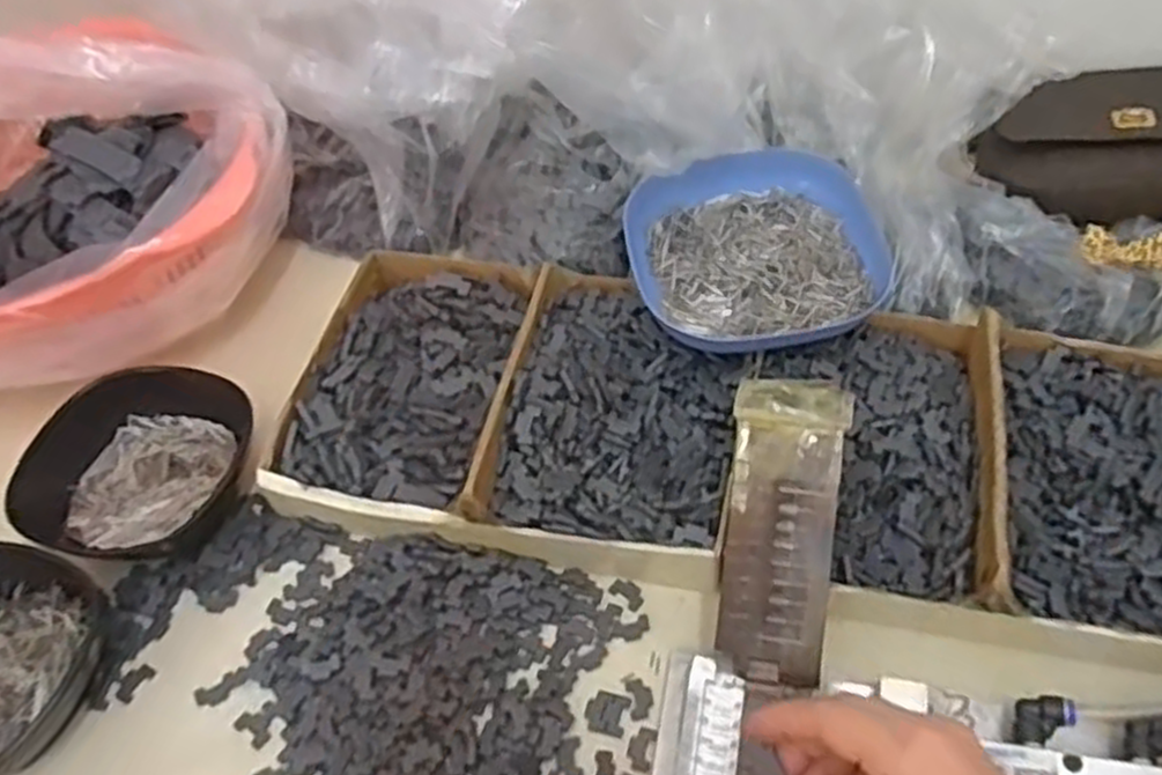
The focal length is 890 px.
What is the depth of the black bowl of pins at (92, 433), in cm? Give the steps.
Endpoints: (15, 468), (245, 468)
True span ≈ 12.3 cm
Span in the image = 245 - 15 = 230 px
Depth = focal length * true span / span in the image = 890 * 12.3 / 230 = 47.6 cm
